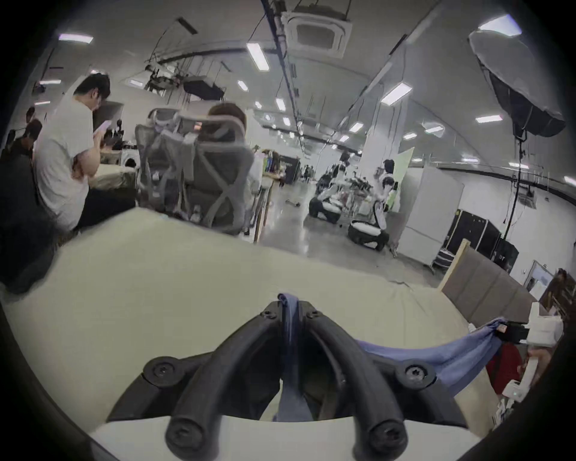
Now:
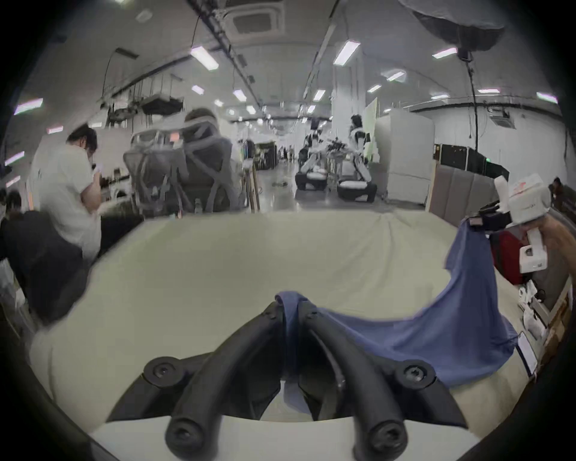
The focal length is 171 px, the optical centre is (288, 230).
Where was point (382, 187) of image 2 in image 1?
[394, 238]
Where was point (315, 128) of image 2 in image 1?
[344, 160]
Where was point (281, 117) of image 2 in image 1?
[313, 137]
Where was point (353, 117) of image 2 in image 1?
[386, 161]
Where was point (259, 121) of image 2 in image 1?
[291, 134]
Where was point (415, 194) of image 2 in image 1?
[423, 255]
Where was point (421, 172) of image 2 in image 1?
[436, 235]
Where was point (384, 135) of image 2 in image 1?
[410, 186]
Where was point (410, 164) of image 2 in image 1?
[428, 223]
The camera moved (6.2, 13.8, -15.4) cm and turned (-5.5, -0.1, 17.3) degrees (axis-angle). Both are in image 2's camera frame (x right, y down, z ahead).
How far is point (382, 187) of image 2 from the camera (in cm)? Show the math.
Same point in image 1: (394, 238)
Lens distortion: too large to triangulate
Depth ≈ 292.3 cm
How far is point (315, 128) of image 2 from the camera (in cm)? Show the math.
Same point in image 1: (344, 160)
Lens distortion: too large to triangulate
Depth ≈ 321.6 cm
